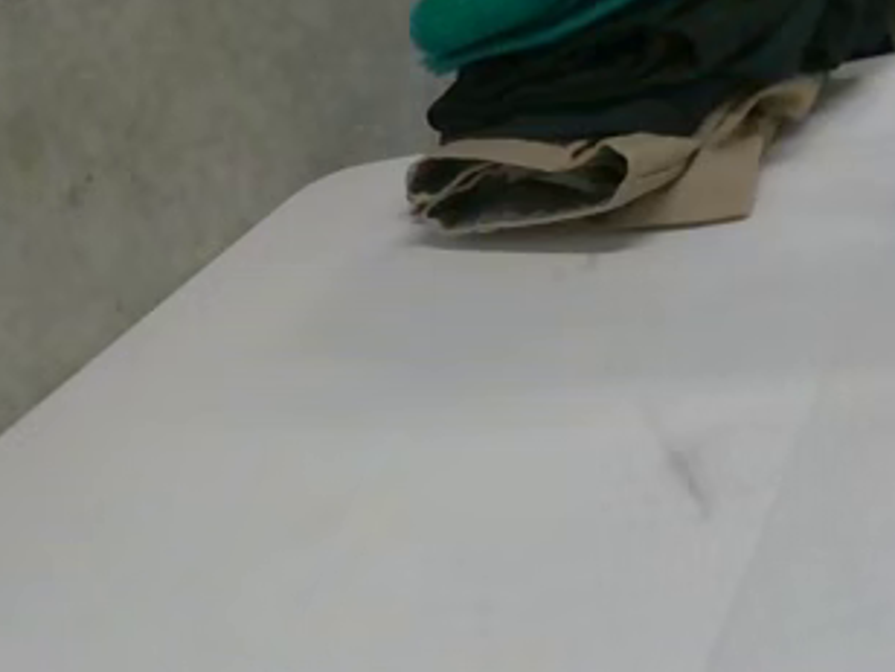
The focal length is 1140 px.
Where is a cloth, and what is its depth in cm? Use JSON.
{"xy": [626, 181], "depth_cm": 58.8}
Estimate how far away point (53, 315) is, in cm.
80.6
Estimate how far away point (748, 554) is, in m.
0.372
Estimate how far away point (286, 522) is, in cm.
50.3
